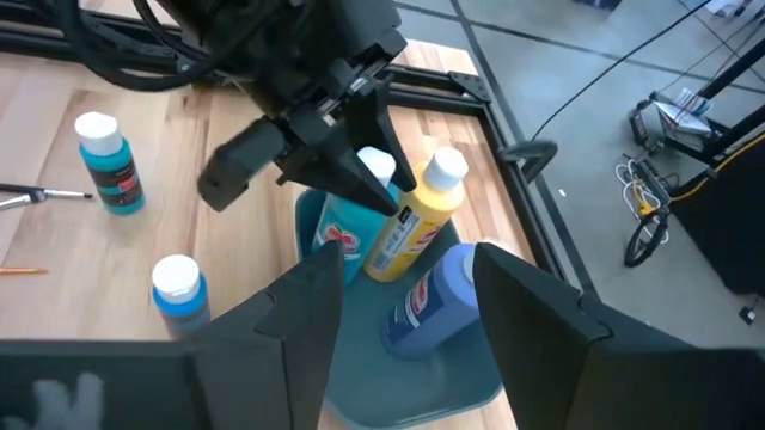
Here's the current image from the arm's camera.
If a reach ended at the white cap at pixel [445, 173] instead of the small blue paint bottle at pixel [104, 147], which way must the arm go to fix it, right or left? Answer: left
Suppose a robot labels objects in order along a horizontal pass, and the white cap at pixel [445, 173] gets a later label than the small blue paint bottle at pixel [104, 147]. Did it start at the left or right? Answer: left
